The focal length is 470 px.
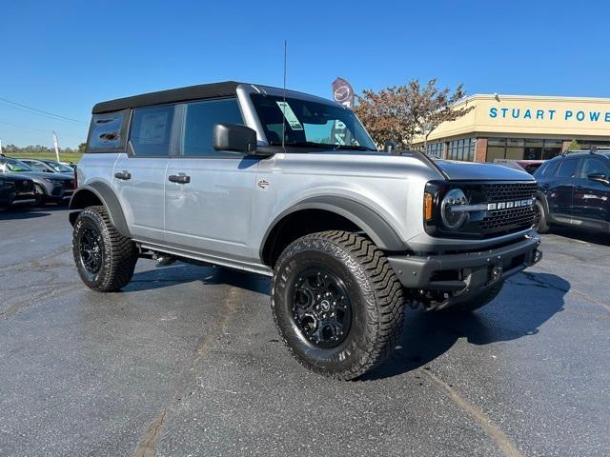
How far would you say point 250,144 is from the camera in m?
3.29

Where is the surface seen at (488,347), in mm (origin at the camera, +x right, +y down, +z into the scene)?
(1437, 930, 3701)

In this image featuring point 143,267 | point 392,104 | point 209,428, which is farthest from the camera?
point 392,104

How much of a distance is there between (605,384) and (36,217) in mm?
13276

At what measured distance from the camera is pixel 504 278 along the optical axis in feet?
10.3

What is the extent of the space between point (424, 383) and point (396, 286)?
0.74 m

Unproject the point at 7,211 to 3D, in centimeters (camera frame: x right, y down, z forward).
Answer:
(-873, -49, 1385)

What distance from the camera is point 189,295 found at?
16.5 ft

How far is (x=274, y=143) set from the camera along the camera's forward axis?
3627mm

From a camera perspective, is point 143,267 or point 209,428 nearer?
point 209,428

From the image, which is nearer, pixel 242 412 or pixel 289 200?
pixel 242 412

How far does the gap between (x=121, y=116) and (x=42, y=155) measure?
59.3 m

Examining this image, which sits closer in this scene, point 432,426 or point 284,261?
point 432,426

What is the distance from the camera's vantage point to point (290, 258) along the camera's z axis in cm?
320

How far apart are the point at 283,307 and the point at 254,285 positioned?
2291 millimetres

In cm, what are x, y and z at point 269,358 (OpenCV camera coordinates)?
(-26, 94, 343)

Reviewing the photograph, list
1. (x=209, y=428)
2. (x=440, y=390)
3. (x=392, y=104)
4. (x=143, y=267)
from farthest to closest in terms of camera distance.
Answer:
(x=392, y=104), (x=143, y=267), (x=440, y=390), (x=209, y=428)

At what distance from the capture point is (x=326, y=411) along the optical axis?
8.86 feet

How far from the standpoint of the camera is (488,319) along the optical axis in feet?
14.3

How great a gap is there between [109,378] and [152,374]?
0.27m

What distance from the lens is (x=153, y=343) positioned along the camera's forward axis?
372 cm

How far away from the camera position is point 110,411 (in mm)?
2678

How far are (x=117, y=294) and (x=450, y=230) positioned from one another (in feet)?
12.1
